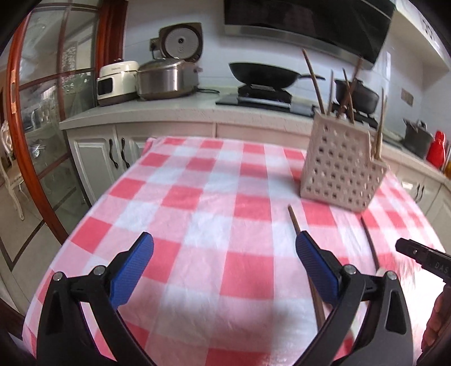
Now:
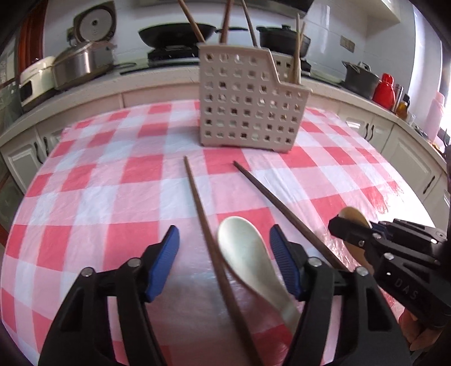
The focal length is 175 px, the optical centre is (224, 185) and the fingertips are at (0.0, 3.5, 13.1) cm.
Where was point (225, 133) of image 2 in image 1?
[322, 191]
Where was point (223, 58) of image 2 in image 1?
[336, 132]
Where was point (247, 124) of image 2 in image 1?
[339, 188]
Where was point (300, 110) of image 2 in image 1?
[378, 183]
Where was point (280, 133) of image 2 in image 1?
[360, 198]
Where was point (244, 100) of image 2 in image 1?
[342, 169]
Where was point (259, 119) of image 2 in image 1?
[349, 185]
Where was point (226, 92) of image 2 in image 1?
[331, 160]
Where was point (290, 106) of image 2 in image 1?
[372, 178]
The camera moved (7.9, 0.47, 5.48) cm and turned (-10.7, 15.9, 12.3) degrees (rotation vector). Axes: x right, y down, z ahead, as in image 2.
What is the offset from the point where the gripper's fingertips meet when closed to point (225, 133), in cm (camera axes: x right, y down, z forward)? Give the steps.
Match in image 1: (322, 191)
Lens distortion: too large to triangulate
Estimated depth ≈ 23.8 cm
Right of the camera ≈ 0.1 cm
Down from the camera ≈ -7.4 cm
Offset = (right, down, depth) - fingertips = (0.1, -7.4, 23.8) - (0.0, 3.5, 13.1) = (0.1, -10.9, 10.7) cm
Is that point where the fingertips would close? no
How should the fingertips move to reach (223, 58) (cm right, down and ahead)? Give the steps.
Match in image 1: (336, 132)
Lens distortion: too large to triangulate
Estimated depth ≈ 16.3 cm
Right of the camera ≈ -0.1 cm
Down from the camera ≈ -14.7 cm
Offset = (right, down, depth) - fingertips = (-0.1, -14.7, 16.3) - (0.0, 3.5, 13.1) = (-0.1, -18.2, 3.2) cm
Is that point where the fingertips would close? no
